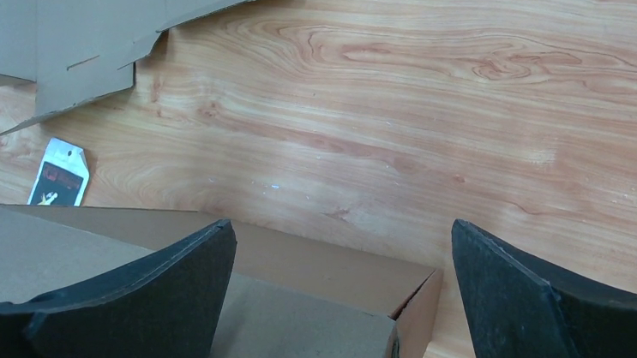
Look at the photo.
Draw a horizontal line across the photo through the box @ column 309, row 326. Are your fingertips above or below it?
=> The fingertips appear above the box @ column 309, row 326 in the photo.
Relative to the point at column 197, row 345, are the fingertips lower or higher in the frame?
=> In the frame, the fingertips appear higher than the point at column 197, row 345.
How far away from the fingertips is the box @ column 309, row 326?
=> I'd put it at 3.7 centimetres.
